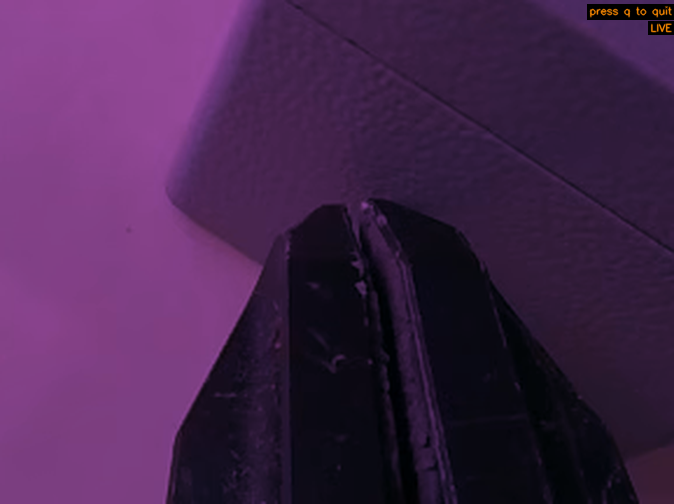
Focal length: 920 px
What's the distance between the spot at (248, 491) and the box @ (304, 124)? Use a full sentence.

The direct distance between the spot at (248, 491) and the box @ (304, 124) works out to 42 millimeters.

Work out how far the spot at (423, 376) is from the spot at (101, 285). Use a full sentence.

The Euclidean distance from the spot at (423, 376) to the spot at (101, 285) measures 57 millimeters.

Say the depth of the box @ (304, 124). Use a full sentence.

The distance from the camera to the box @ (304, 124) is 93 millimeters.

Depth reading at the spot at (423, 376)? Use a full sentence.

In camera coordinates, the spot at (423, 376) has a depth of 68 millimeters.

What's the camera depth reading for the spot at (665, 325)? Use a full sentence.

The picture puts the spot at (665, 325) at a depth of 99 millimeters.

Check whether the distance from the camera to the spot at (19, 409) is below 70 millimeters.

no

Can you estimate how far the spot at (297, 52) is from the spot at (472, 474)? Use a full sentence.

The distance of the spot at (472, 474) from the spot at (297, 52) is about 43 millimeters.

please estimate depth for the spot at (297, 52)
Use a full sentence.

From where the picture was taken, the spot at (297, 52) is about 86 millimeters away.

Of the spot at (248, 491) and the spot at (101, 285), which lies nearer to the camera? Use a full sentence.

Out of the spot at (248, 491) and the spot at (101, 285), closest to the camera is the spot at (248, 491).

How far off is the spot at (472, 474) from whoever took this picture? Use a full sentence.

By my estimate, the spot at (472, 474) is 61 millimeters from the camera.

